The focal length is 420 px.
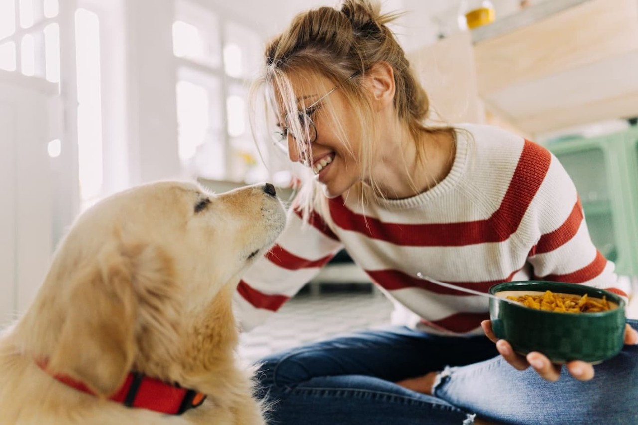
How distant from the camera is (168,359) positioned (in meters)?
0.61

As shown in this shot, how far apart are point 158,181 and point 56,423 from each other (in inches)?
16.1

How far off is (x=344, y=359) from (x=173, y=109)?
8.81ft

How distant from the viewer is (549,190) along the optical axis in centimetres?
89

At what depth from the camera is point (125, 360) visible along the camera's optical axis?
507 millimetres

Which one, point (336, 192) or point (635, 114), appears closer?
point (336, 192)

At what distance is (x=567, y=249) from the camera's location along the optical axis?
0.90m

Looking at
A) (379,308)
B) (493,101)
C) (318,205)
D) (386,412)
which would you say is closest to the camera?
(386,412)

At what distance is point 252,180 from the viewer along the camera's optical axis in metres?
4.00

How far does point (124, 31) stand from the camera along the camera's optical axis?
294cm

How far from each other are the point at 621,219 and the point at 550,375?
214cm

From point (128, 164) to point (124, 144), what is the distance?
0.48ft

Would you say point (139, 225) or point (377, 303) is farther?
point (377, 303)

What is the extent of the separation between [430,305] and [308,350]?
13.5 inches

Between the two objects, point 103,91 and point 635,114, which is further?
point 103,91

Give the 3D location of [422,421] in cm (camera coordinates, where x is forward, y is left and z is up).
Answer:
(88, -22, -44)

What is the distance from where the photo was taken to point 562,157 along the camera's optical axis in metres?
2.51

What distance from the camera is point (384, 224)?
1025 mm

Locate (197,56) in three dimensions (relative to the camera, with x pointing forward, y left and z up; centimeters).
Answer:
(400, 117, 150)

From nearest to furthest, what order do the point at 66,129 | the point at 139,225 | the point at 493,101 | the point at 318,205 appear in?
the point at 139,225, the point at 318,205, the point at 493,101, the point at 66,129

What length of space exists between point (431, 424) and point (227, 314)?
499 mm

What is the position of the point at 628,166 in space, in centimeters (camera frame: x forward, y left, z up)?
(227, -169, 25)

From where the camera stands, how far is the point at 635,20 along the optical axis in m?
1.32
